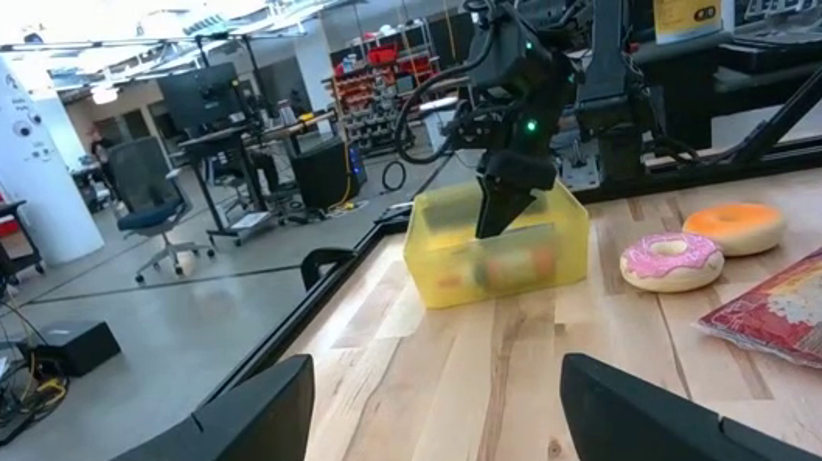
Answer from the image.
* **nearest to gripper (the pink donut | the red snack bag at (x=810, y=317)):** The red snack bag
